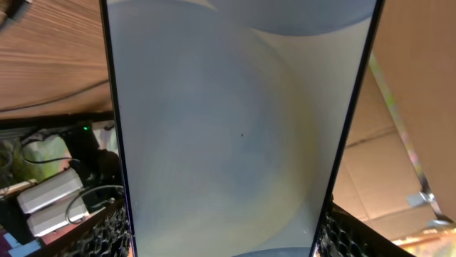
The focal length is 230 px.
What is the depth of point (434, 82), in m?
0.541
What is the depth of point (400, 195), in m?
0.869
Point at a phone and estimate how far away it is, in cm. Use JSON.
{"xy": [236, 71], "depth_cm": 6.9}
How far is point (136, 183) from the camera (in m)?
0.082
